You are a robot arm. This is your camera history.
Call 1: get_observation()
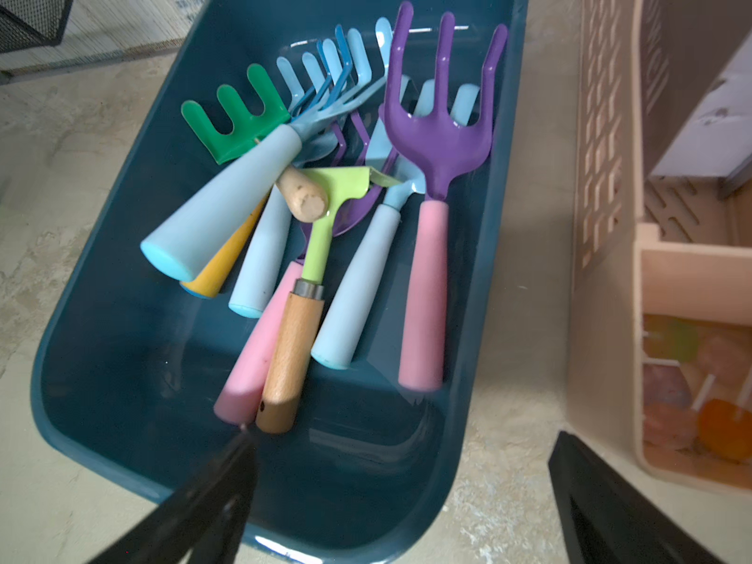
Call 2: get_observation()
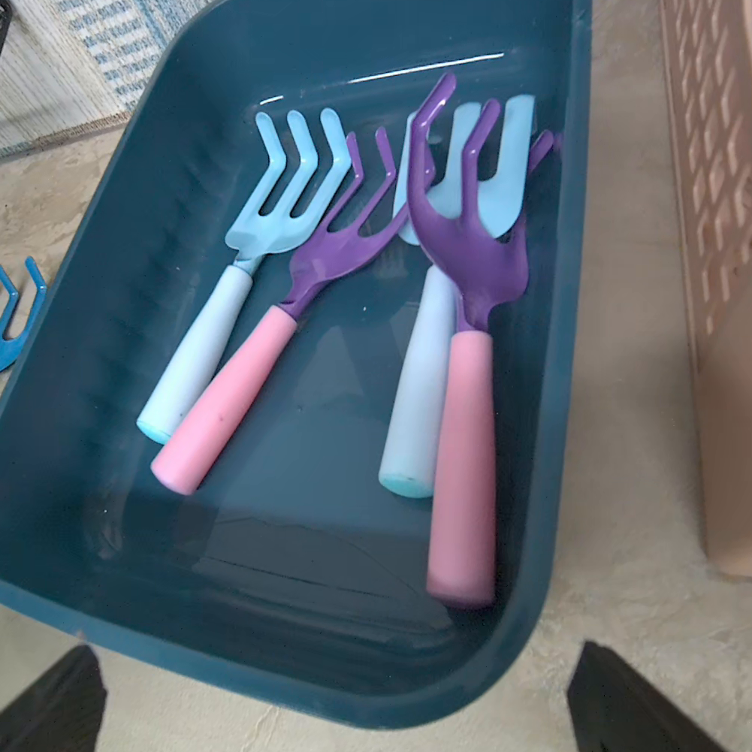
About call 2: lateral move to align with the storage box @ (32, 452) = Left: 0.152m
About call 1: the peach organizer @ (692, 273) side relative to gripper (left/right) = Right
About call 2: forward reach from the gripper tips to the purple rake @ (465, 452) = 0.111m
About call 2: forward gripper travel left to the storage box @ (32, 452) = 0.147m
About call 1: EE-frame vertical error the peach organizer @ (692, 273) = Up: 0.040m
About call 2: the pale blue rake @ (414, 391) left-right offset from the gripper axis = Right: 0.032m
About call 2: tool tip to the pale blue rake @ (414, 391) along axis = 0.142m
